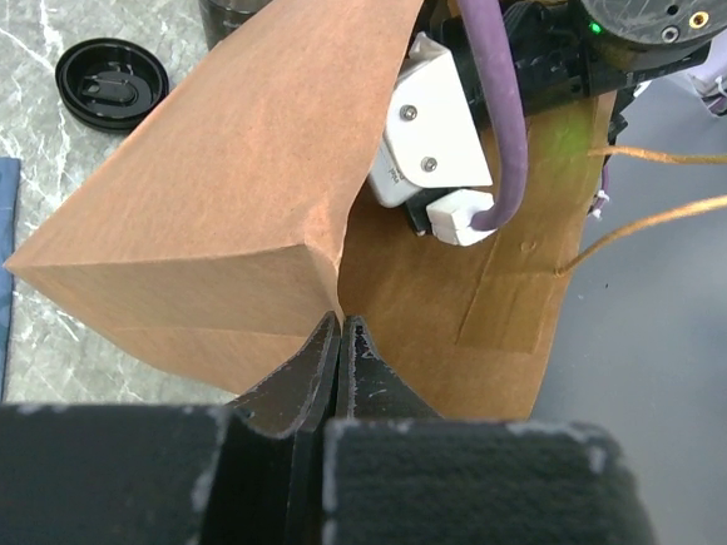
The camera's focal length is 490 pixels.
How far into the scene is the spot at x=238, y=221, counting from the camera? [millimetres] Use a full sentence.
The depth of the spot at x=238, y=221 is 151 mm.
Checking: how far is the spot at x=547, y=44 from my camera right now? [millimetres] Use a full sentence.
From the viewpoint of this photo, the spot at x=547, y=44 is 210 mm away.
Estimate depth: the spot at x=377, y=226. [millimetres] Use a full sentence.
Relative to the camera, the spot at x=377, y=226 sits at a depth of 299 mm.
what is distance of the spot at x=423, y=409 to the camera
[millimetres] Use a full sentence.
The distance between the lens and the spot at x=423, y=409 is 80 mm.
Is the distance from the camera to the spot at x=608, y=302 greater than the distance to the spot at x=99, y=162? Return a boolean.
True
How far is the spot at x=54, y=325 from me, looking through this camera? [millimetres] Use a full sentence.
The spot at x=54, y=325 appears at a camera distance of 379 mm.
Any idea how far the spot at x=99, y=162 is from the spot at x=423, y=409? [millimetres] Use a full sentence.
A string stretched from the spot at x=99, y=162 to the spot at x=423, y=409 would measure 447 mm.
